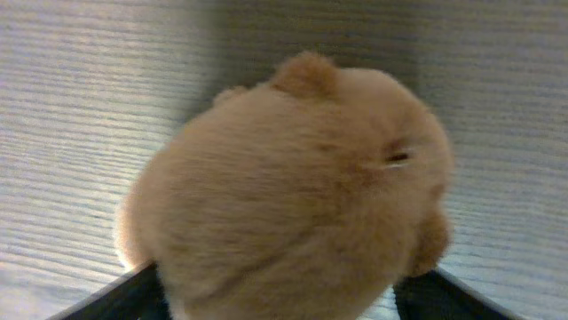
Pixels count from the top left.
[INFO] Distance (pixel (216, 90), pixel (249, 212)) (centimetres): 7
[INFO] pixel (230, 81) range from camera (centimetres): 13
[INFO] depth to pixel (216, 90) (centimetres): 13
[INFO] pixel (262, 196) or pixel (285, 31) farther away: pixel (285, 31)
[INFO] pixel (215, 228) to pixel (545, 84) straight line (centimetres): 13
